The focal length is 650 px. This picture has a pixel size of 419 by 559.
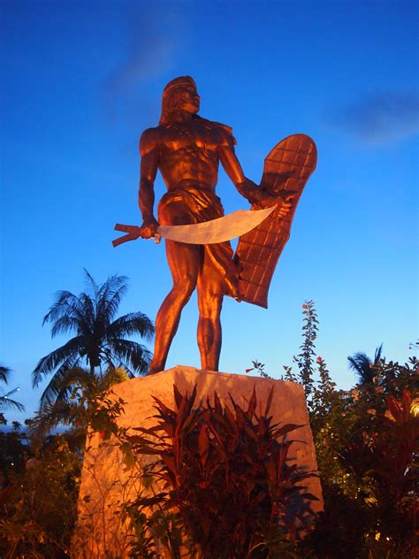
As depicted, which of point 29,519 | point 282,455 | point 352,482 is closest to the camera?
point 282,455

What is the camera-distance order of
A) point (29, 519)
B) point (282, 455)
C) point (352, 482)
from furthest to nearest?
point (352, 482), point (29, 519), point (282, 455)

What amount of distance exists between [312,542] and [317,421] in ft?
6.84

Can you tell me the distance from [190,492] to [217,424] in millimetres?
419

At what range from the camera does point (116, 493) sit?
4.20 metres

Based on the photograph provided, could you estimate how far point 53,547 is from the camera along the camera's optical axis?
4379mm

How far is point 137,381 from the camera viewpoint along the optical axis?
14.7 feet

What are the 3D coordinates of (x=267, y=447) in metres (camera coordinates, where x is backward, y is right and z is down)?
(-3.45, 0.31, 0.89)

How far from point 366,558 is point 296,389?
4.16 feet

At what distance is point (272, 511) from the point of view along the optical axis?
131 inches

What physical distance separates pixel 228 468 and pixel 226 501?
0.54ft

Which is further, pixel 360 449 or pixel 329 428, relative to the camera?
pixel 329 428

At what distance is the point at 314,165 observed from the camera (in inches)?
214

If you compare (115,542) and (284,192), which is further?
(284,192)

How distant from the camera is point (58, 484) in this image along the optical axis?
4.98 meters

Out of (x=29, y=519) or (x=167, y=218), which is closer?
(x=29, y=519)

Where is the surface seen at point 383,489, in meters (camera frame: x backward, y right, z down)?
(-4.31, 1.15, 1.39)

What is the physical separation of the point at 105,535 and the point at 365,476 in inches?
70.9

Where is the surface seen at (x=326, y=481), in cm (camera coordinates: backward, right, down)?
(-539, 97, 167)

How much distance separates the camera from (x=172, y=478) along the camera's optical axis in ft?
11.3

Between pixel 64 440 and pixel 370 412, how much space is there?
277 cm

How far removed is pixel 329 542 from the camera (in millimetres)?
4047

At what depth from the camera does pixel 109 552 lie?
3.97 metres
